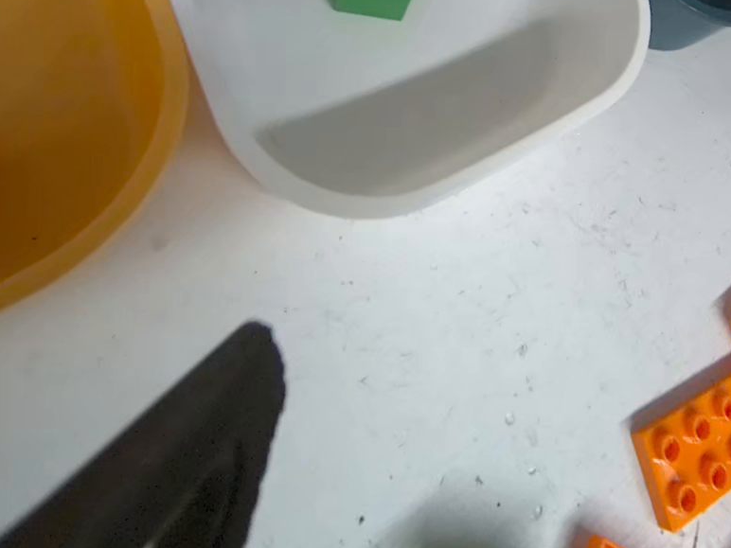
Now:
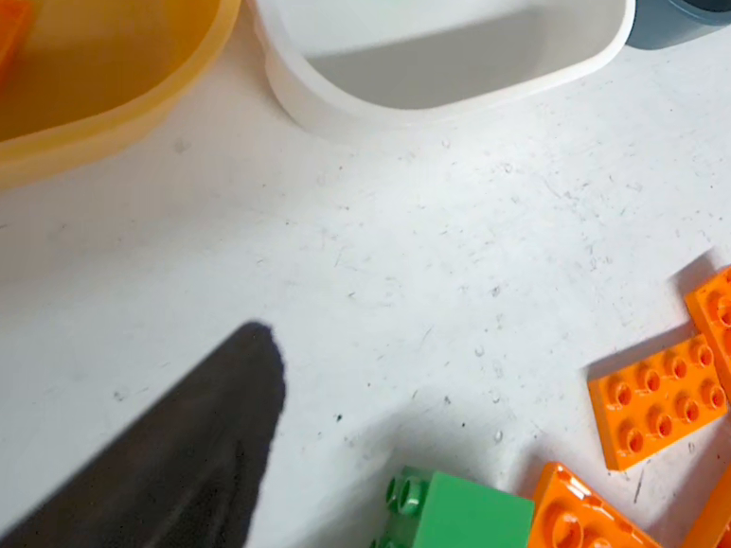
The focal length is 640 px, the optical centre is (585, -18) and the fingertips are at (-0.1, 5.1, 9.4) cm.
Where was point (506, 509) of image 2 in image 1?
out of view
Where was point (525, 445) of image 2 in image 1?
[567, 516]
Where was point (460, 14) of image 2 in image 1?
[460, 41]
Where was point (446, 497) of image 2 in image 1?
out of view
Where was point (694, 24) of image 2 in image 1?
[718, 24]
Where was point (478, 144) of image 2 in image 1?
[491, 186]
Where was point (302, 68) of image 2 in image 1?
[263, 164]
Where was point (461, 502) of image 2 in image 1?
out of view
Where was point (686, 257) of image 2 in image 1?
[730, 276]
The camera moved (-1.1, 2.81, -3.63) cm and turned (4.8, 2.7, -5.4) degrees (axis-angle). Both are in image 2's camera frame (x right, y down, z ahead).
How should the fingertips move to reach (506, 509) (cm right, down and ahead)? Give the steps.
Match in image 1: out of view, so can't triangulate
Estimated depth ≈ 21.2 cm
Right of the camera ≈ -2.7 cm
Down from the camera ≈ 16.4 cm
From the fingertips = (right, down, depth) − fingertips = (-2.7, 16.4, 21.2) − (-0.1, 5.1, 9.4) = (-2.6, 11.3, 11.8) cm
Between the fingers? no
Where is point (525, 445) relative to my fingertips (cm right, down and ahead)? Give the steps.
Match in image 1: (567, 516)
Lens distortion: small
Without the rotation = (567, 516) rotated by (-4.8, -2.7, 5.4) degrees = (477, 611)
Disparity in y = 611 − 445 = 166 px
Pixels from centre = 611 − (-18) = 629 px
Depth = (focal length × move down − pixels from centre × move ahead) ÷ disparity = (640 × 2.81 − 629 × (-3.63)) ÷ 166 = (1798.4 − (-2283.27)) ÷ 166 = 4081.67 ÷ 166 = 24.6 cm
Right of the camera ≈ -2.3 cm
Down from the camera ≈ 16.7 cm
From the fingertips = (right, down, depth) − fingertips = (-2.3, 16.7, 24.6) − (-0.1, 5.1, 9.4) = (-2.2, 11.6, 15.2) cm
Between the fingers? no
